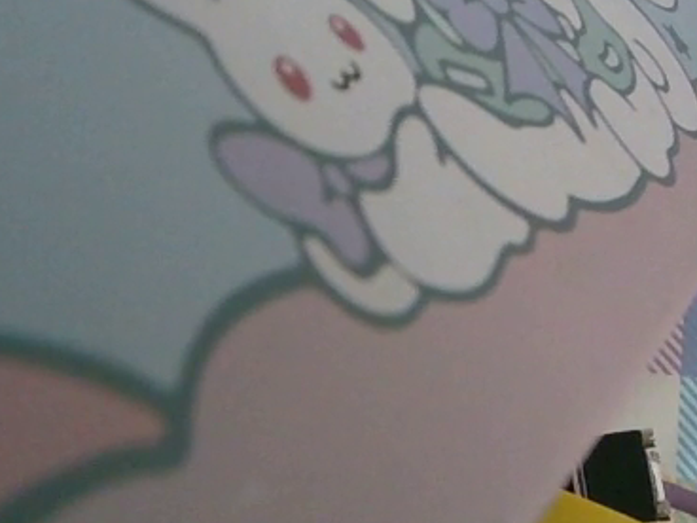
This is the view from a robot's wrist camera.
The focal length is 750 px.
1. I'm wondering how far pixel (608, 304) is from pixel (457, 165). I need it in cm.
2 centimeters.
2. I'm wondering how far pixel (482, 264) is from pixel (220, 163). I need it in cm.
2 centimeters.
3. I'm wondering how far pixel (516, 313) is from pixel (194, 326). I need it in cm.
3 centimeters.
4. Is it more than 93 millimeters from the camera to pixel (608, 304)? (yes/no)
No.
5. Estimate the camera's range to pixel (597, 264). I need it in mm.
69 millimeters.
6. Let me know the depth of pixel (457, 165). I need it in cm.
6 centimeters.
